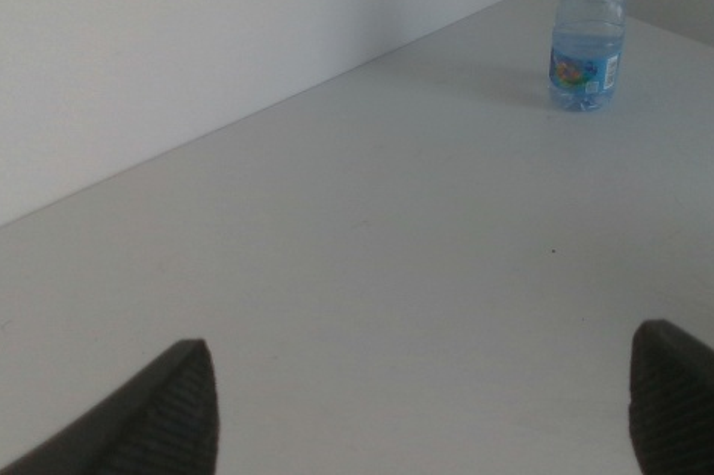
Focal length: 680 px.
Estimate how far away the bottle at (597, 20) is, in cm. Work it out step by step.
Actual span ≈ 6.3 cm
Edge pixels: (555, 14), (625, 25)
Span in pixels = √((625 − 555)² + (25 − 14)²) = 71 px
Depth = focal length × actual span / span in pixels = 680 × 6.3 / 71 = 60.3 cm
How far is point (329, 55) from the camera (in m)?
0.71
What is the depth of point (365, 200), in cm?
57.7
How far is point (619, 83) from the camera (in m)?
0.70
